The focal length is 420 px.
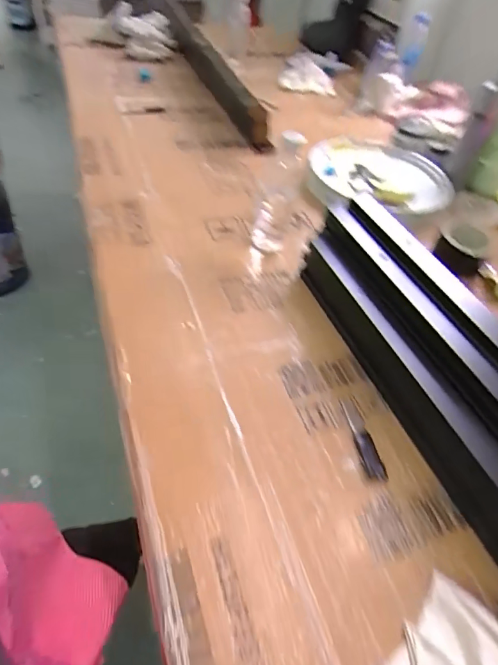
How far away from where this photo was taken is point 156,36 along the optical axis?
1161 millimetres

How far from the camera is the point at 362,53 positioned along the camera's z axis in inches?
49.84

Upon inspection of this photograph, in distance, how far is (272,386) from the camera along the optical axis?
20.74 inches

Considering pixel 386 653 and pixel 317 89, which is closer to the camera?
pixel 386 653

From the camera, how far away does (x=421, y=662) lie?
345 mm

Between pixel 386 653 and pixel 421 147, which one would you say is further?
pixel 421 147

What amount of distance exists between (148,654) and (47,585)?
58.1 centimetres

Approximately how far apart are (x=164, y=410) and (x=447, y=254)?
1.798ft

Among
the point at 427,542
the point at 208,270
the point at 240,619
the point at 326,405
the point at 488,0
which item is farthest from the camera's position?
the point at 488,0

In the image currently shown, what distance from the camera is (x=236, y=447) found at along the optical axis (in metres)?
0.465

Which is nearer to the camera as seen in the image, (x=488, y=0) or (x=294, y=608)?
(x=294, y=608)

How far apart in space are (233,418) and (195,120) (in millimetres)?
800

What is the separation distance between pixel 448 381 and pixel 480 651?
0.940ft

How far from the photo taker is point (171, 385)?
52.5 centimetres

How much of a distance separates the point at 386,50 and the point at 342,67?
0.235 meters

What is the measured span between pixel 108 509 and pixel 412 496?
982 millimetres

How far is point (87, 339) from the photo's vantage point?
153.3cm

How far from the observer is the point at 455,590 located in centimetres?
38.8

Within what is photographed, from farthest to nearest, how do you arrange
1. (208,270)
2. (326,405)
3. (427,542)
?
(208,270), (326,405), (427,542)

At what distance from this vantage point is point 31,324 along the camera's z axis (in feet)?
5.018

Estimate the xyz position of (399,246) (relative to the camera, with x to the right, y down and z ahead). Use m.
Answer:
(0.223, -0.127, 0.621)

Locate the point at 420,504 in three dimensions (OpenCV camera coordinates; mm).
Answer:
(183, 184, 451)

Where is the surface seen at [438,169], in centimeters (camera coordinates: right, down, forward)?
(37.6, -32.4, 83.7)
